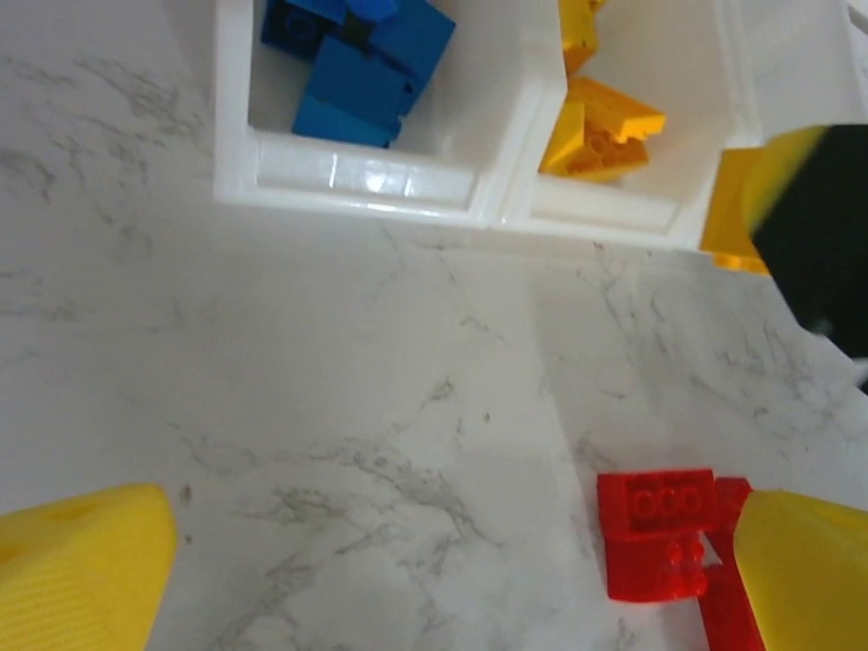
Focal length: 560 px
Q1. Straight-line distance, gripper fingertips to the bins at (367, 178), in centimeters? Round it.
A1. about 17 cm

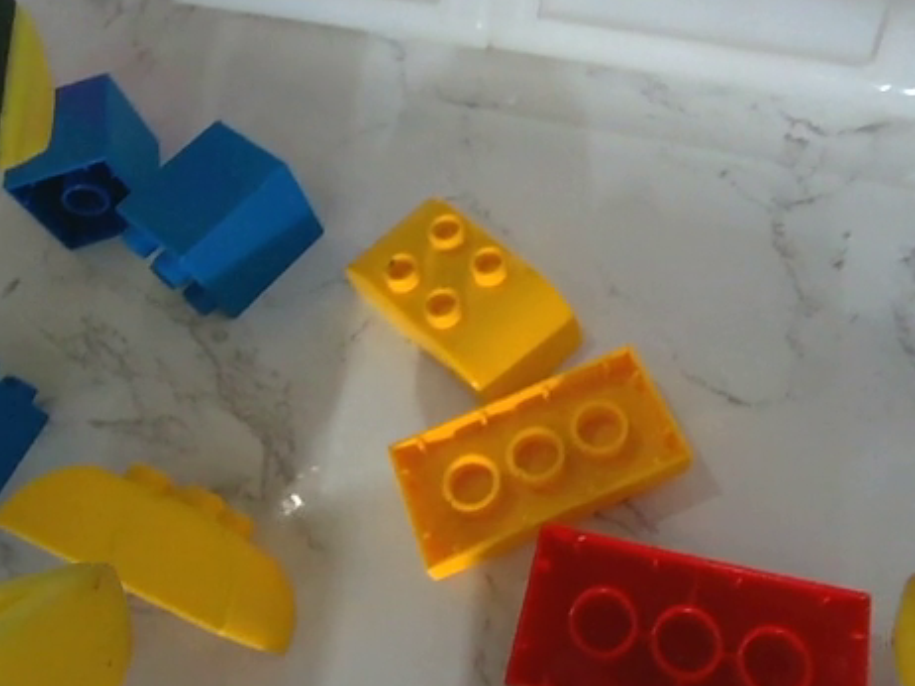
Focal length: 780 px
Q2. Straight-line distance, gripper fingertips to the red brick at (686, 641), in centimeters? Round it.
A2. about 7 cm

